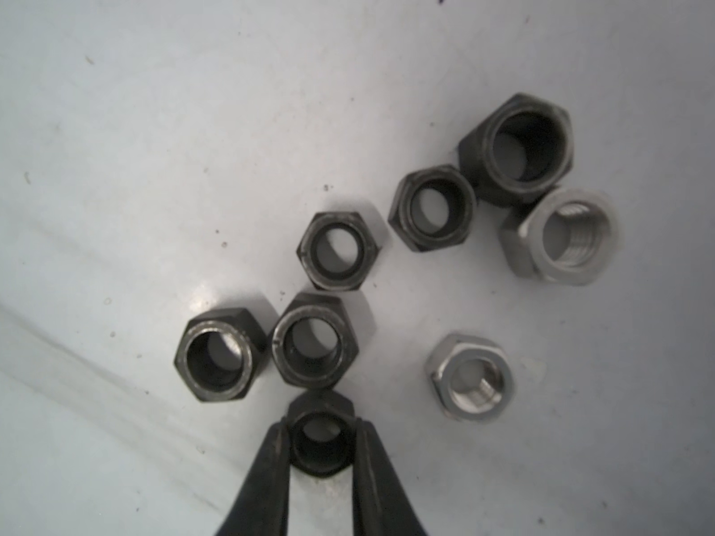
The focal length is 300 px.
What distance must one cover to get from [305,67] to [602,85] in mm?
85

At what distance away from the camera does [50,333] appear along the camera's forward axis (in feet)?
0.286

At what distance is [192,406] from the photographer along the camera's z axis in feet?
0.304

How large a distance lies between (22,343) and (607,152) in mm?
190

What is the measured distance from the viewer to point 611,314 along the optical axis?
9.8 cm

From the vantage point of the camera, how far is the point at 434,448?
0.322 ft

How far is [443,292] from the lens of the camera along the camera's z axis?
9.5cm

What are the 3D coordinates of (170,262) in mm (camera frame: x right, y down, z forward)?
(-59, -2, 88)

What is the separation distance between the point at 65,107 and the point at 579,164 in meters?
0.155

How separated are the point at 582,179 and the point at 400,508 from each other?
0.095 metres

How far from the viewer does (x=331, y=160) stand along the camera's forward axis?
0.090 metres

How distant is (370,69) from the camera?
0.089 m

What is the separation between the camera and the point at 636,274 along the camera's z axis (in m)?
0.098

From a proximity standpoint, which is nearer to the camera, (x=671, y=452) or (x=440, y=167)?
(x=440, y=167)

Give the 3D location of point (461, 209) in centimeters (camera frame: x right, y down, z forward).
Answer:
(2.7, -1.5, 8.5)

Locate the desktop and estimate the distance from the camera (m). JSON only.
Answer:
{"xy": [66, 185], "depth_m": 0.085}
